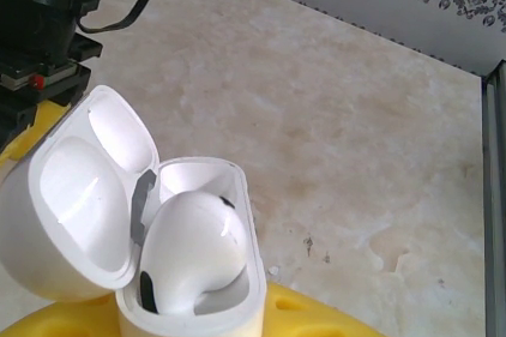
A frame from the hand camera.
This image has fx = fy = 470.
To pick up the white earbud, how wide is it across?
1.5 centimeters
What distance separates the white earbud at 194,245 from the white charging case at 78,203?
1.7 centimeters
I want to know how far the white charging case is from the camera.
6.5 centimeters
